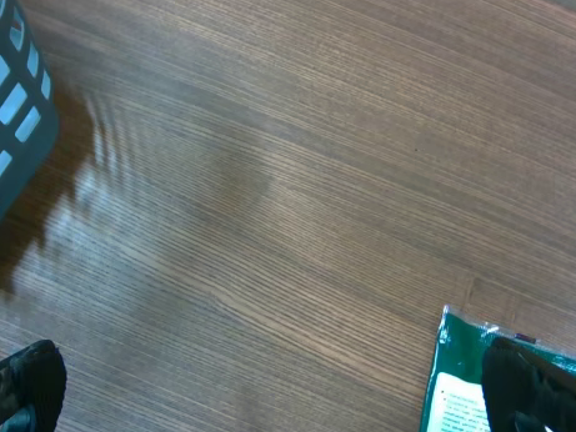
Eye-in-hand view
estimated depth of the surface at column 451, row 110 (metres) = 0.33
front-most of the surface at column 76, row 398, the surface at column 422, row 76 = surface at column 76, row 398
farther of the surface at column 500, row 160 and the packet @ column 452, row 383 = surface at column 500, row 160
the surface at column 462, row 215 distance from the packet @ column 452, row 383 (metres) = 0.12
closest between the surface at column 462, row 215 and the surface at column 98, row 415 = surface at column 98, row 415
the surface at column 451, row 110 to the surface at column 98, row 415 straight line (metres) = 0.33
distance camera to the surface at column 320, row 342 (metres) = 0.27
